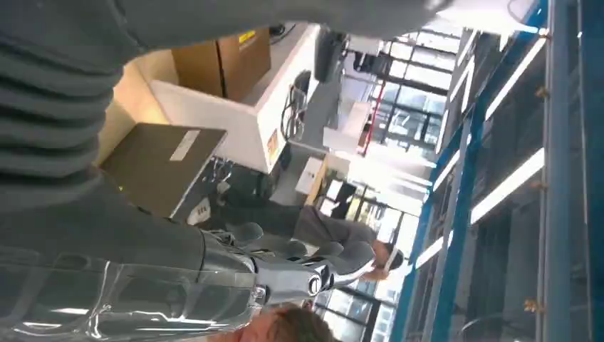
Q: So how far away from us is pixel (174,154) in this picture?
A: 503 millimetres
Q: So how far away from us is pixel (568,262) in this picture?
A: 2001 millimetres
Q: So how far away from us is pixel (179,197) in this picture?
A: 440 millimetres
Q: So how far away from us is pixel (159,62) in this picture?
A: 618 millimetres
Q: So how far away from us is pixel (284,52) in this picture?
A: 855 millimetres
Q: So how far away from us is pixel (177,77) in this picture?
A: 685 millimetres
